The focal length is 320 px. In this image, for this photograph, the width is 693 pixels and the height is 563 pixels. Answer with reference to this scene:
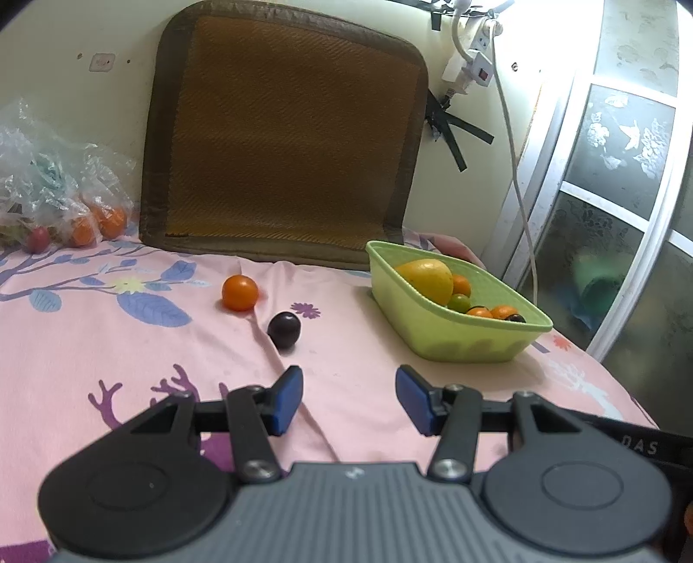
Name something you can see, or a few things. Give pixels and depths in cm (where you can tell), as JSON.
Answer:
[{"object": "light green basket", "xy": [468, 342], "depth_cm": 25.3}, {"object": "big yellow fruit", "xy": [427, 279], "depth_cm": 28.5}, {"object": "clear plastic bag", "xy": [56, 191]}, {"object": "brown woven cushion", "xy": [282, 139], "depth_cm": 37.1}, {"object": "white cable", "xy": [515, 183]}]

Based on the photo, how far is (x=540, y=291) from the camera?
24.21 inches

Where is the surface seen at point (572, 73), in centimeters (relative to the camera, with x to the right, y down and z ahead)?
(49.2, -50.2, 46.3)

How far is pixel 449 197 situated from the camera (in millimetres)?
562

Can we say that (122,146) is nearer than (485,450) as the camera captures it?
No

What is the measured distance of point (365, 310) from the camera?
31.8cm

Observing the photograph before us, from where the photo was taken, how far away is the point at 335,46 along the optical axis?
0.33m

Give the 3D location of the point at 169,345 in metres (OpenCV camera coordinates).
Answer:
(-0.121, 0.032, 0.184)

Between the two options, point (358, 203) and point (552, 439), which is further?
point (358, 203)

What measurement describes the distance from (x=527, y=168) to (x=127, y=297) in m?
0.71

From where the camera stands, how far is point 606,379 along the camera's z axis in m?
0.33

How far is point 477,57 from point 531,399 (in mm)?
484

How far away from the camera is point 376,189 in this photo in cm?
46.5

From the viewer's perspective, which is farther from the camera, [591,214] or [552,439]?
[591,214]

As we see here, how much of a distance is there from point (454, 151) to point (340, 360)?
455 mm

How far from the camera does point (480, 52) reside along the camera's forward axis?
34.8 centimetres

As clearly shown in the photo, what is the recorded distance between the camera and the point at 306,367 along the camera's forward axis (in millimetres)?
211

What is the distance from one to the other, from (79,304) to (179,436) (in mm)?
202
